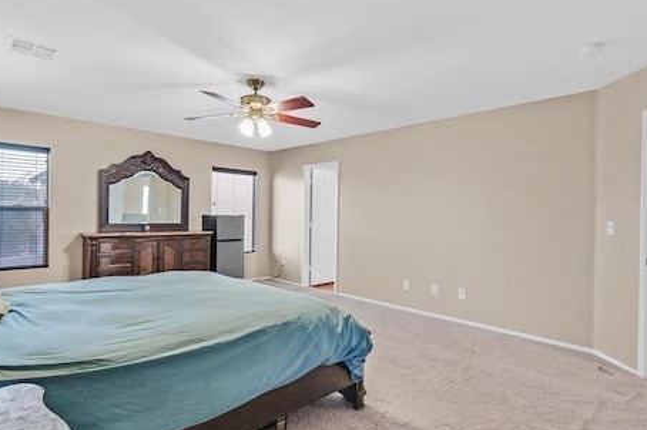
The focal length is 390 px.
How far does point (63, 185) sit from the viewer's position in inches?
183

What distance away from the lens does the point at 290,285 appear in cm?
641

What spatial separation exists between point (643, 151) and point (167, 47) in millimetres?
3646

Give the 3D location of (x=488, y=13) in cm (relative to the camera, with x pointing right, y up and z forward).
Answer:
(94, 115, 221)

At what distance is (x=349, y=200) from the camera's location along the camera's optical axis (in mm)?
5714

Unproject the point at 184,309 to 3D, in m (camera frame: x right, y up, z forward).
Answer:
(-0.84, -0.57, 2.32)

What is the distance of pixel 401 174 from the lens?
5071 mm

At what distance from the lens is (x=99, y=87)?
351cm

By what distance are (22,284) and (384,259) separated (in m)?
4.32

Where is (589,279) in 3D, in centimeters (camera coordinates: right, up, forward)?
(245, -60, 357)

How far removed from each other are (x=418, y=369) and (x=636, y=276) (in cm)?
189

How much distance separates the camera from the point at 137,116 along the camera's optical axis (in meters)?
4.51

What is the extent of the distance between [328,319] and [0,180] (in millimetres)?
4213

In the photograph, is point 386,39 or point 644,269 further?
point 644,269

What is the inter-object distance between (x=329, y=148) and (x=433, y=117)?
6.10 feet

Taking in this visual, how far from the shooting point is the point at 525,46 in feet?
8.62

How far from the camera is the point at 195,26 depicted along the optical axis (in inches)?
92.8

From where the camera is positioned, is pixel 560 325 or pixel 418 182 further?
pixel 418 182

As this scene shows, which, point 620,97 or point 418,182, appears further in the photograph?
point 418,182

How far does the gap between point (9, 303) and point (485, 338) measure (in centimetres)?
394

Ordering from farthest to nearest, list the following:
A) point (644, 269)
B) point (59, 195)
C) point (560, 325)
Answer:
1. point (59, 195)
2. point (560, 325)
3. point (644, 269)

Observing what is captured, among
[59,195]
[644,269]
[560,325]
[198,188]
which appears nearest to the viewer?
[644,269]

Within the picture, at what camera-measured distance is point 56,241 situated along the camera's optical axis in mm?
4584
